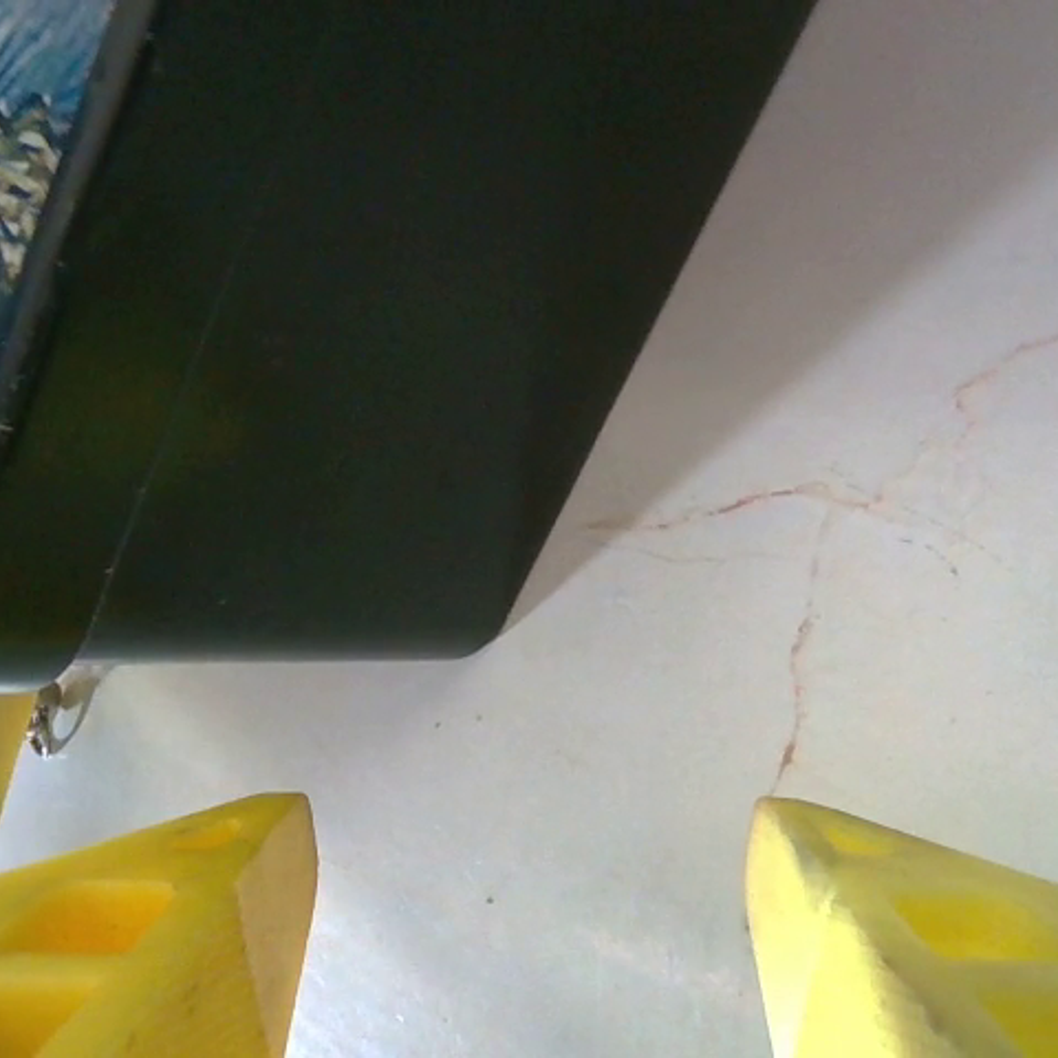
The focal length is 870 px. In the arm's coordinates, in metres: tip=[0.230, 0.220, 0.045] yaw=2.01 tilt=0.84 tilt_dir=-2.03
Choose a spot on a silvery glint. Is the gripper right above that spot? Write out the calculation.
Silvery glint: at (51, 719)
Spot straight below the gripper: (671, 799)
Error right in the picture ~ -0.175 m
Error up in the picture ~ 0.004 m
Picture right, in the arm's axes = (cos(yaw), sin(yaw)) = (cos(2.01), sin(2.01)) = (-0.425, 0.905)
Picture up, in the arm's axes = (-sin(yaw), cos(yaw)) = (-0.905, -0.425)
Move = error right * picture right + error up * picture up = -0.175 * (-0.425, 0.905) + 0.004 * (-0.905, -0.425) = (0.071, -0.160) m
New position = tip + move = (0.230, 0.220) + (0.071, -0.160) = (0.301, 0.060) m
Distance to move = sqrt(0.071**2 + (-0.160)**2) = 0.175 m
Lined up (within 0.02 m)? 0.175 >= 0.02, so no
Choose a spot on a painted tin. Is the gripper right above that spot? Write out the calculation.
Painted tin: at (307, 331)
Spot straight below the gripper: (671, 799)
Error right in the picture ~ -0.010 m
Error up in the picture ~ 0.052 m
Picture right, in the arm's axes = (cos(yaw), sin(yaw)) = (cos(2.01), sin(2.01)) = (-0.425, 0.905)
Picture up, in the arm's axes = (-sin(yaw), cos(yaw)) = (-0.905, -0.425)
Move = error right * picture right + error up * picture up = -0.010 * (-0.425, 0.905) + 0.052 * (-0.905, -0.425) = (-0.043, -0.031) m
New position = tip + move = (0.230, 0.220) + (-0.043, -0.031) = (0.187, 0.189) m
Distance to move = sqrt((-0.043)**2 + (-0.031)**2) = 0.053 m
Lined up (within 0.02 m)? 0.053 >= 0.02, so no
